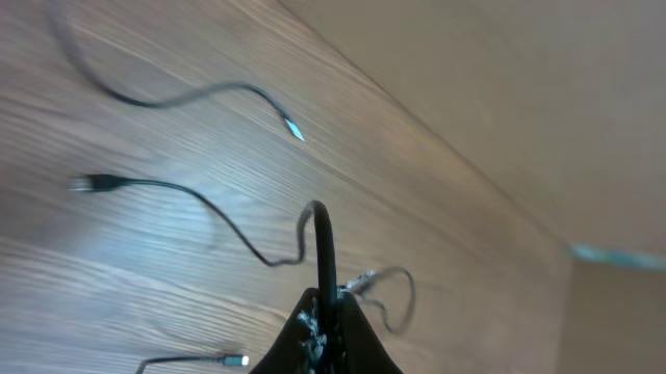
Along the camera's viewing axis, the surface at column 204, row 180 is 40 cm out.
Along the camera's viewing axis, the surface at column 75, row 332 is 32 cm out.
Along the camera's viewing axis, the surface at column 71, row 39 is 32 cm out.
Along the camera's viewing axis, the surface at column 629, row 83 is 39 cm out.
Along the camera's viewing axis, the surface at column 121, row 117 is 35 cm out.
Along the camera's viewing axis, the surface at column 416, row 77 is 51 cm out.
